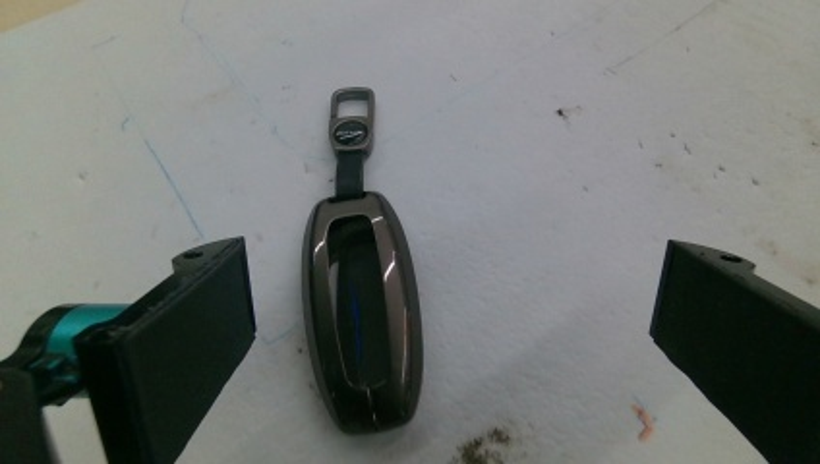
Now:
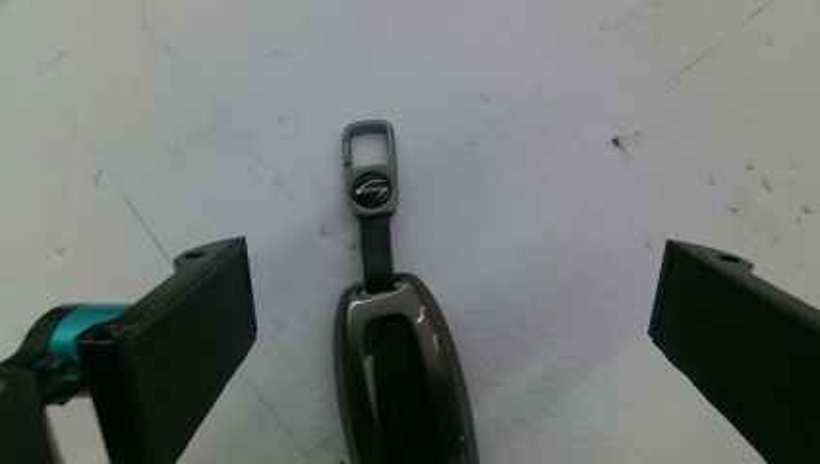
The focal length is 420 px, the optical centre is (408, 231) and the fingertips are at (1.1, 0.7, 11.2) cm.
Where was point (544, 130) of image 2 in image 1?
[500, 102]
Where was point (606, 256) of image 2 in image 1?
[548, 195]
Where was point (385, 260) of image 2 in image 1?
[355, 182]
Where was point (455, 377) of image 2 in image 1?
[408, 278]
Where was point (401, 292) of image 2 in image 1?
[365, 200]
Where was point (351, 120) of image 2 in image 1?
[339, 86]
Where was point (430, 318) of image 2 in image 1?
[388, 224]
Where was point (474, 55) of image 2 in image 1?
[446, 48]
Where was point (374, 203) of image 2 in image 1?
[351, 142]
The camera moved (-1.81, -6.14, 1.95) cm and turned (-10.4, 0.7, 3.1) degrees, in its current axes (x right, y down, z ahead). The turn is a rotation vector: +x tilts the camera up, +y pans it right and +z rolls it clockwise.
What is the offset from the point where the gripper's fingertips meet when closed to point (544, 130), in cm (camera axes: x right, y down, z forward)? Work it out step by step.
Match in image 1: (500, 102)
Lens distortion: small
Corrected for the turn = (500, 102) rotated by (10.4, -0.7, -3.1) degrees = (492, 8)
Disparity in y = 8 - 130 = -122 px
Pixels from centre = 8 - 231 = -223 px
Depth = (focal length * move down - pixels from centre * move ahead) / disparity = (420 * (-6.14) - (-223) * 1.95) / (-122) = (-2578.8 - (-434.85)) / (-122) = -2143.95 / (-122) = 17.6 cm
Right of the camera = (x - centre x) * depth / focal length = (544 - 408) * 17.6 / 420 = 5.7 cm
Down from the camera = (y - centre y) * depth / focal length = (130 - 231) * 17.6 / 420 = -4.2 cm
From the fingertips = (right, down, depth) - fingertips = (5.7, -4.2, 17.6) - (1.1, 0.7, 11.2) = (4.6, -4.9, 6.4) cm
Between the fingers? no
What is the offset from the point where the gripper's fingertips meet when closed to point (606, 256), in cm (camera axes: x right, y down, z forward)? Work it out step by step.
Match in image 1: (548, 195)
Lens distortion: small
Corrected for the turn = (548, 195) rotated by (10.4, -0.7, -3.1) degrees = (543, 109)
Disparity in y = 109 - 256 = -147 px
Pixels from centre = 109 - 231 = -122 px
Depth = (focal length * move down - pixels from centre * move ahead) / disparity = (420 * (-6.14) - (-122) * 1.95) / (-147) = (-2578.8 - (-237.9)) / (-147) = -2340.9 / (-147) = 15.9 cm
Right of the camera = (x - centre x) * depth / focal length = (606 - 408) * 15.9 / 420 = 7.5 cm
Down from the camera = (y - centre y) * depth / focal length = (256 - 231) * 15.9 / 420 = 0.9 cm
From the fingertips = (right, down, depth) - fingertips = (7.5, 0.9, 15.9) - (1.1, 0.7, 11.2) = (6.4, 0.2, 4.7) cm
Between the fingers? no
